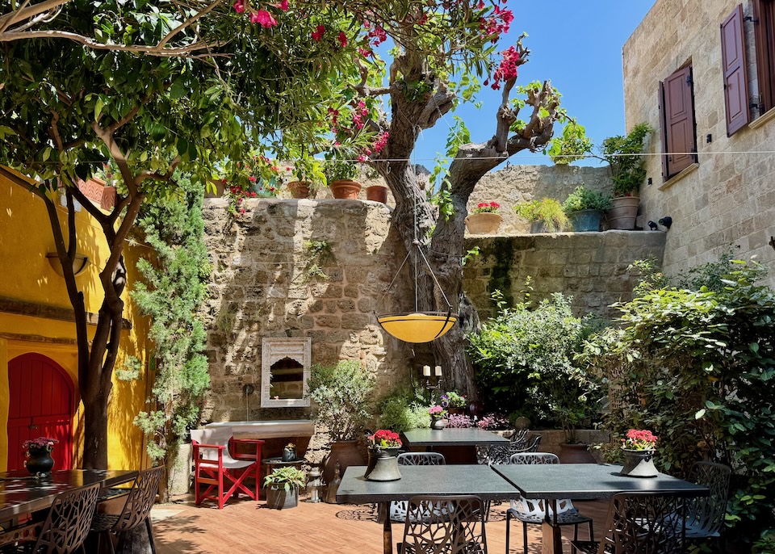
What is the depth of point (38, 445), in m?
4.22
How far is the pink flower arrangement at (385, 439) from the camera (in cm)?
382.0
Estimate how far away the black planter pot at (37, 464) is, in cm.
414.5
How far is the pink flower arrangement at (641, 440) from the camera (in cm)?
378.9
